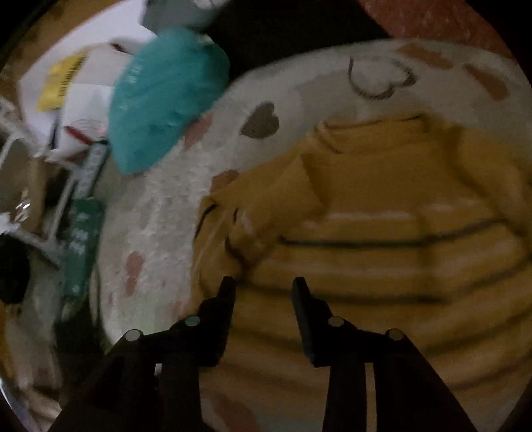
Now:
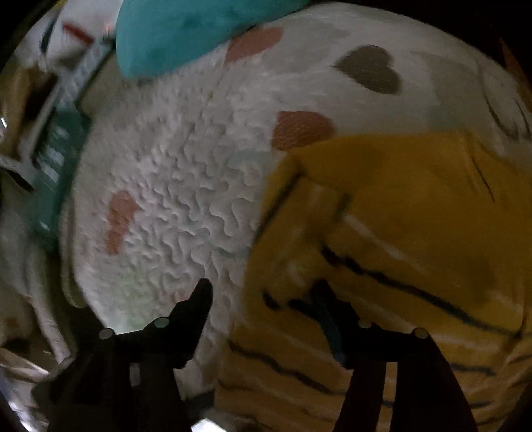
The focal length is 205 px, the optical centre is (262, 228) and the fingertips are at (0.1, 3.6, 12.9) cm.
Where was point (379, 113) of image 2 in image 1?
[263, 152]
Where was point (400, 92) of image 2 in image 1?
[277, 129]
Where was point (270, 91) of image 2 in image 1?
[207, 165]
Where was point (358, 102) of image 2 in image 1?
[253, 151]
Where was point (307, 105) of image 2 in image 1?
[226, 167]
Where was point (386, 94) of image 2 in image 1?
[268, 136]
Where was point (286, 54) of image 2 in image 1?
[214, 135]
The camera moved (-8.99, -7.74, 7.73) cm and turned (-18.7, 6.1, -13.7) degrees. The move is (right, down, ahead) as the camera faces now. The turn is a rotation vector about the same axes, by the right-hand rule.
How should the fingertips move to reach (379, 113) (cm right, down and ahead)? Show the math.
In image 1: (263, 152)
Lens distortion: too large to triangulate
Estimated depth ≈ 13.3 cm
Right of the camera ≈ 10.0 cm
Down from the camera ≈ -9.8 cm
From the fingertips = (right, down, depth) − fingertips = (10.0, -9.8, 13.3) − (0.1, 3.6, 12.9) = (9.9, -13.4, 0.4) cm
If I closed now, would that point be between the fingertips? no
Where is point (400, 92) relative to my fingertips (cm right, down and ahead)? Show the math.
In image 1: (277, 129)
Lens distortion: too large to triangulate
Estimated depth ≈ 12.5 cm
Right of the camera ≈ 12.7 cm
Down from the camera ≈ -12.6 cm
From the fingertips = (right, down, depth) − fingertips = (12.7, -12.6, 12.5) − (0.1, 3.6, 12.9) = (12.6, -16.2, -0.4) cm
If I closed now, would that point be between the fingertips? no
